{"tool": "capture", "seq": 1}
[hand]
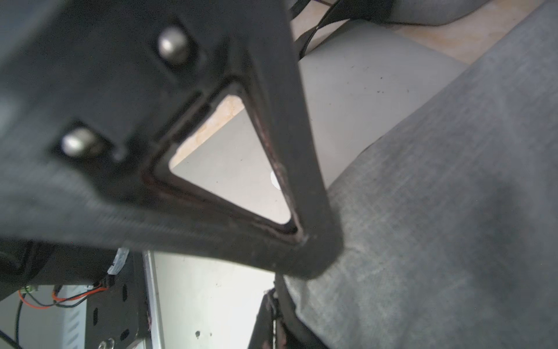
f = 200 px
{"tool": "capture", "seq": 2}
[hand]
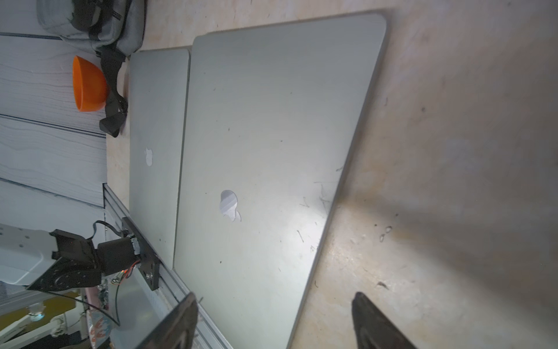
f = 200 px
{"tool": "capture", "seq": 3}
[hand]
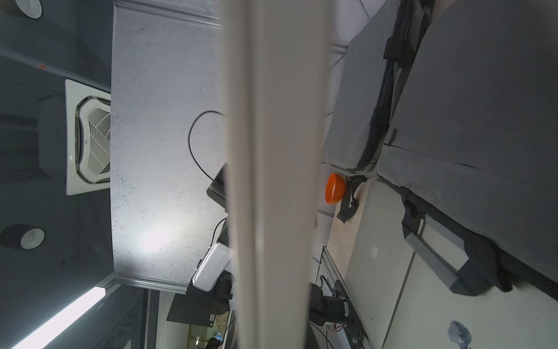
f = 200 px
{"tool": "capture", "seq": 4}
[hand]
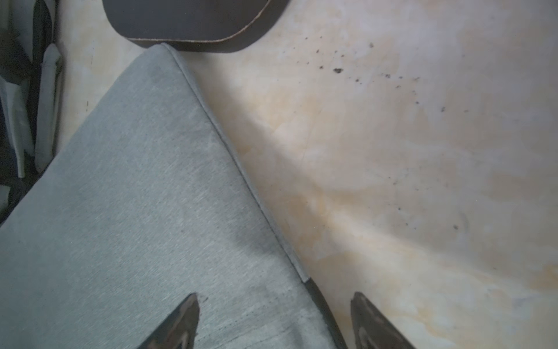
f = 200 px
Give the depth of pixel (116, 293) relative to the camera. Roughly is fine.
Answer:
16 cm
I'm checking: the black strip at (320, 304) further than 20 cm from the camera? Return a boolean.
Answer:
false
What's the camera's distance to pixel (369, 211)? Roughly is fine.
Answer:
13 cm
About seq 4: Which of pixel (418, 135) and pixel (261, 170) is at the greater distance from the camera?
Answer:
pixel (261, 170)
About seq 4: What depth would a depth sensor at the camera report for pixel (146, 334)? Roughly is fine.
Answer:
15 cm
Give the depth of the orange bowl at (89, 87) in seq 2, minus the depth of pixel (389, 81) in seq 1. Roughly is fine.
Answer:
26 cm
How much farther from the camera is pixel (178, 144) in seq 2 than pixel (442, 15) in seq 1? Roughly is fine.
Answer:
10 cm
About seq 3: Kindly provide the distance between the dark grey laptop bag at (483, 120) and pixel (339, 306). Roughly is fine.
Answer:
48 cm
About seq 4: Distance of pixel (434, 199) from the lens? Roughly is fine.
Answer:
12 cm
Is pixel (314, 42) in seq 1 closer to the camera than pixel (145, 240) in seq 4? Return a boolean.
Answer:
false
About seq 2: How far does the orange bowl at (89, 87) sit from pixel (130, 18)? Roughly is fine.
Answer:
20 cm
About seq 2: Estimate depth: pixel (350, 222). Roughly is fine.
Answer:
14 cm
